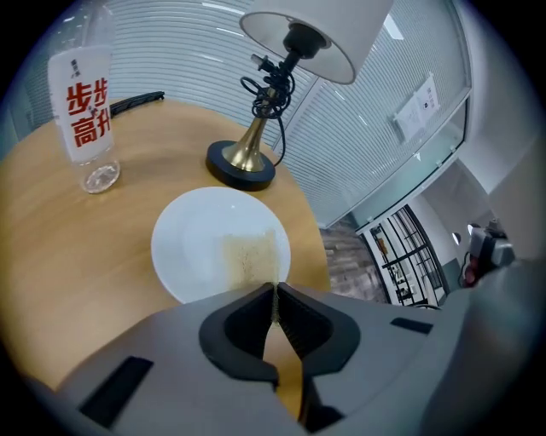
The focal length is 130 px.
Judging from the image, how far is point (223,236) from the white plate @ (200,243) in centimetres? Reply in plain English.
roughly 2.8 cm
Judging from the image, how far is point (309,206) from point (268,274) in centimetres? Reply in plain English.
roughly 19.6 cm
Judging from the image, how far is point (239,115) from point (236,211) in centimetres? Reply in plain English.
roughly 58.9 cm
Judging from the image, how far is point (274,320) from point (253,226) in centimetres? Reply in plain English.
roughly 11.1 cm
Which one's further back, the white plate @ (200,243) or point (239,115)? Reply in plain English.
Point (239,115) is more distant.
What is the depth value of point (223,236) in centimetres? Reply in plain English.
Roughly 14.3 cm.
